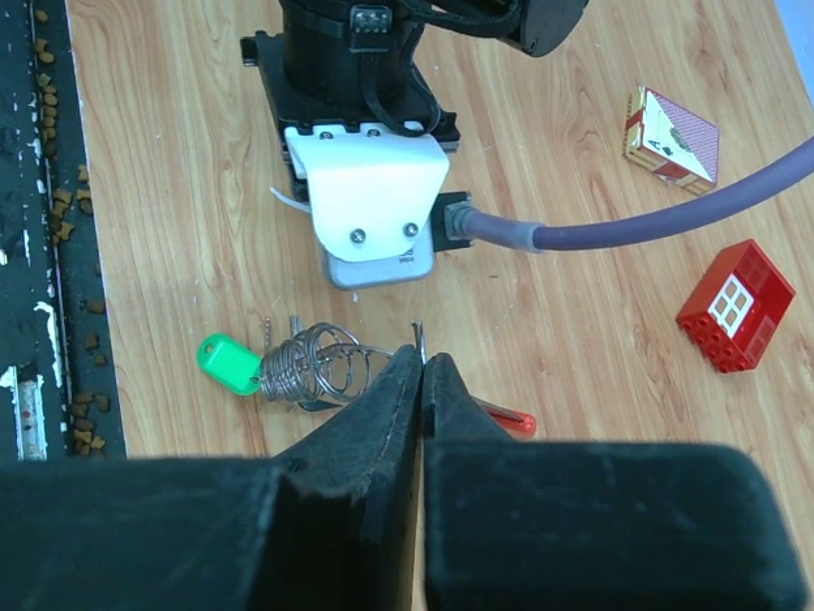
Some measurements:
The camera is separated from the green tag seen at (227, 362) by thirty centimetres.
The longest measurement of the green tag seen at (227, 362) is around four centimetres.
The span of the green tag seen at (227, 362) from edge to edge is two centimetres.
